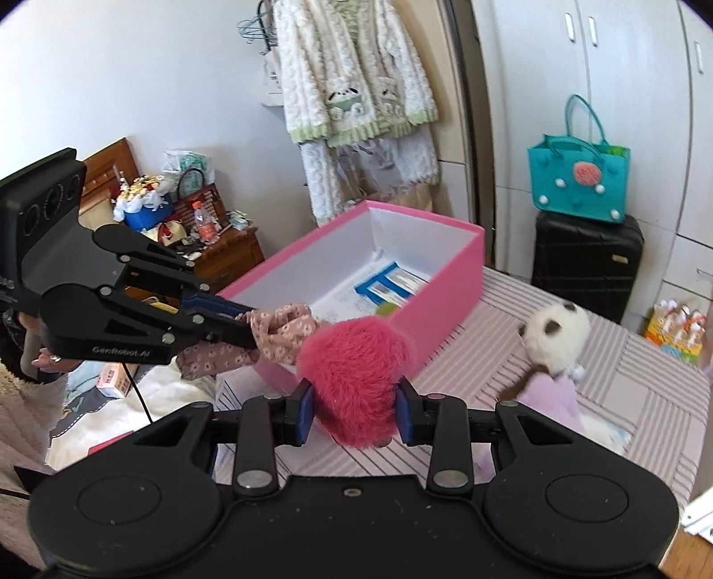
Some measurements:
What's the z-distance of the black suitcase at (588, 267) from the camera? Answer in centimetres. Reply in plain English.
The camera sees the black suitcase at (588, 267) at a depth of 75.3 centimetres.

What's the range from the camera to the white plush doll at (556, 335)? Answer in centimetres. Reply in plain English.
The white plush doll at (556, 335) appears at a camera distance of 28.2 centimetres.

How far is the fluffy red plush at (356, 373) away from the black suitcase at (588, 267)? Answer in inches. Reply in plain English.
The distance from the fluffy red plush at (356, 373) to the black suitcase at (588, 267) is 35.9 inches.

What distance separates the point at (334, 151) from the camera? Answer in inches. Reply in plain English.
The point at (334, 151) sits 42.0 inches from the camera.

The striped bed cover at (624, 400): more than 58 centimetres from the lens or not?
no

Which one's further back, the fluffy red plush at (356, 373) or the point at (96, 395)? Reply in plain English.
From the camera's viewpoint, the farther of the fluffy red plush at (356, 373) and the point at (96, 395) is the point at (96, 395).

